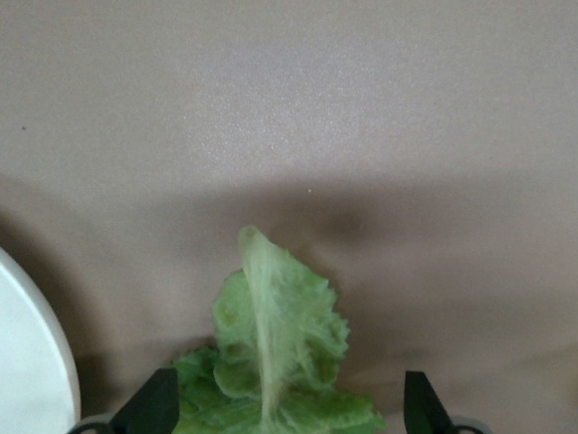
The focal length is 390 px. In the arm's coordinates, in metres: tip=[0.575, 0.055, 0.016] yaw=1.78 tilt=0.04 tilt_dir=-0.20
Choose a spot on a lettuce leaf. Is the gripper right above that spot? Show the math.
Lettuce leaf: at (266, 415)
Going straight down, the gripper lands at: (296, 372)
Offset right in the picture ≈ -0.015 m
Offset up in the picture ≈ -0.021 m
Picture right, in the arm's axes = (cos(yaw), sin(yaw)) = (cos(1.78), sin(1.78)) = (-0.208, 0.978)
Picture up, in the arm's axes = (-sin(yaw), cos(yaw)) = (-0.978, -0.208)
Move = offset right × picture right + offset up × picture up = -0.015 × (-0.208, 0.978) + (-0.021) × (-0.978, -0.208) = (0.024, -0.010) m
Goal = tip + move = (0.575, 0.055) + (0.024, -0.010) = (0.599, 0.045) m
Distance to move = √(0.024² + (-0.010)²) = 0.026 m
Lined up (within 0.02 m)? 0.026 ≥ 0.02, so no
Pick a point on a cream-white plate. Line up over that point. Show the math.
Cream-white plate: at (38, 373)
Going straight down, the gripper lands at: (296, 372)
Offset right in the picture ≈ -0.122 m
Offset up in the picture ≈ -0.004 m
Picture right, in the arm's axes = (cos(yaw), sin(yaw)) = (cos(1.78), sin(1.78)) = (-0.208, 0.978)
Picture up, in the arm's axes = (-sin(yaw), cos(yaw)) = (-0.978, -0.208)
Move = offset right × picture right + offset up × picture up = -0.122 × (-0.208, 0.978) + (-0.004) × (-0.978, -0.208) = (0.029, -0.118) m
Goal = tip + move = (0.575, 0.055) + (0.029, -0.118) = (0.604, -0.063) m
Distance to move = √(0.029² + (-0.118)²) = 0.122 m
Already lined up (within 0.02 m)? 0.122 ≥ 0.02, so no
